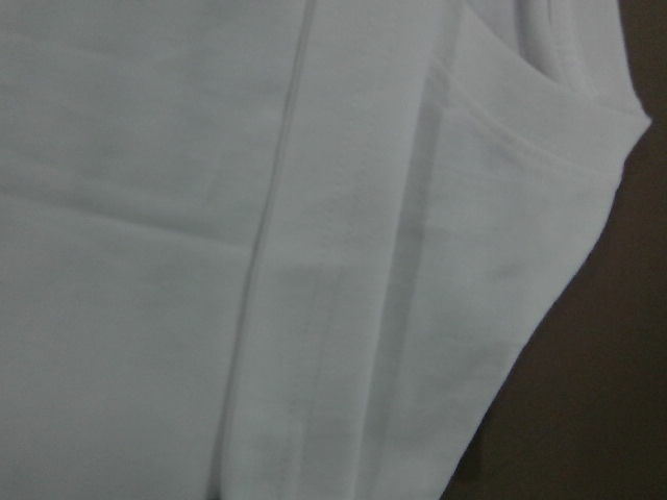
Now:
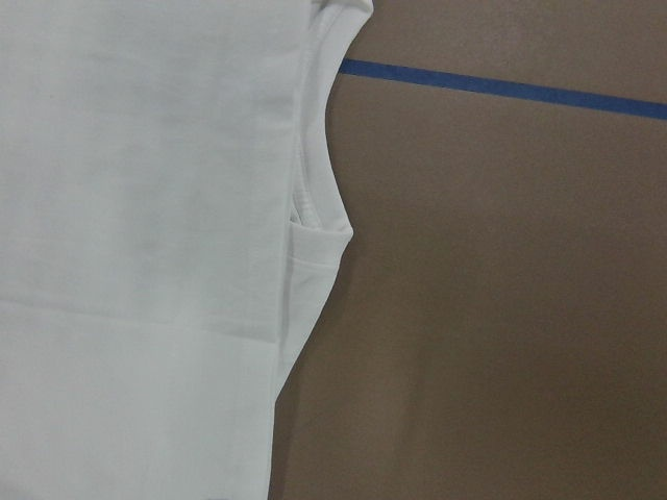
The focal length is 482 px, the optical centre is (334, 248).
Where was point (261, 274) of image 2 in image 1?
[490, 181]
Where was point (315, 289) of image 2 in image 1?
[577, 219]
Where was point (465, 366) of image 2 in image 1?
out of view
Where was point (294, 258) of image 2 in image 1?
[549, 159]
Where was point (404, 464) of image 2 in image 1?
out of view
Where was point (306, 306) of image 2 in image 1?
[560, 249]
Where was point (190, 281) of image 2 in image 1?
[359, 180]
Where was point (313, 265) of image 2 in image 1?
[578, 175]
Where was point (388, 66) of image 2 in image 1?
out of view
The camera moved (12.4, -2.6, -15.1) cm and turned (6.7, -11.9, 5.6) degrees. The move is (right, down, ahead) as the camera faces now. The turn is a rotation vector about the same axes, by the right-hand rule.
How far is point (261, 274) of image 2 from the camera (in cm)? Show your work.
Match in image 1: (490, 181)
Lens distortion: small
With the camera's turn undone = (490, 181) rotated by (-6.7, 11.9, -5.6) degrees = (602, 213)
Disparity in x = 602 - 261 = 341 px
Pixels from centre = 602 - 334 = 268 px
Depth = (focal length * move right - pixels from centre * move ahead) / disparity = (482 * 12.4 - 268 * (-15.1)) / 341 = (5976.8 - (-4046.8)) / 341 = 10023.6 / 341 = 29.4 cm
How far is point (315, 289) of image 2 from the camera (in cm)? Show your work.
Match in image 1: (577, 219)
Lens distortion: small
With the camera's turn undone = (577, 219) rotated by (-6.7, 11.9, -5.6) degrees = (716, 243)
Disparity in x = 716 - 315 = 401 px
Pixels from centre = 716 - 334 = 382 px
Depth = (focal length * move right - pixels from centre * move ahead) / disparity = (482 * 12.4 - 382 * (-15.1)) / 401 = (5976.8 - (-5768.2)) / 401 = 11745 / 401 = 29.3 cm
